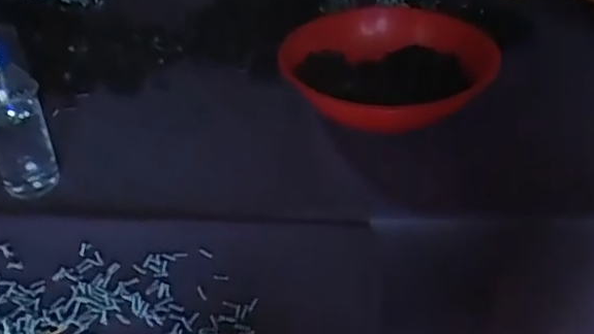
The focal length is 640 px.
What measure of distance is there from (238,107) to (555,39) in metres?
0.421

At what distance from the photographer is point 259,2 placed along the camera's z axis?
1.072m

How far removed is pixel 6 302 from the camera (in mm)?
553

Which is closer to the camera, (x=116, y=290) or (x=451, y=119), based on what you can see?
(x=116, y=290)

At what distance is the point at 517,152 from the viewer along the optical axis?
0.810 m

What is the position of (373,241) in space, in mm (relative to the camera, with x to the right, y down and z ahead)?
(74, 73, 630)

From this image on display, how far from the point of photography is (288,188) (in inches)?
31.79

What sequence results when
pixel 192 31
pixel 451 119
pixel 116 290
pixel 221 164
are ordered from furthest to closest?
1. pixel 192 31
2. pixel 221 164
3. pixel 451 119
4. pixel 116 290

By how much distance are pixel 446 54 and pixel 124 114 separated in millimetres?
421

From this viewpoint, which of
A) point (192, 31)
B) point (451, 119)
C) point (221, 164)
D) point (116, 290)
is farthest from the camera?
point (192, 31)

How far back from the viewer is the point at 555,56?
82.6cm

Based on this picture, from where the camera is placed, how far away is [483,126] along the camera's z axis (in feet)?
2.490

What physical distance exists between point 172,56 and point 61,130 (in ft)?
0.613

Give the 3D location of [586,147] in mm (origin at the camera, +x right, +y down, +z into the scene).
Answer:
(368, -25, 826)

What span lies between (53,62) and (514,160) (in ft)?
2.048

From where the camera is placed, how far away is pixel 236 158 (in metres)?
0.797

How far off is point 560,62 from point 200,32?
516 mm

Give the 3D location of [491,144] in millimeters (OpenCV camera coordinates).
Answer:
(236, -27, 787)

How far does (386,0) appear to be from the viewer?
41.81 inches

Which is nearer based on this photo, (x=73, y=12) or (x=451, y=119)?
(x=451, y=119)

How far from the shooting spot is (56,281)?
0.573 metres

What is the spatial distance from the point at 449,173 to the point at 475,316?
18.0cm
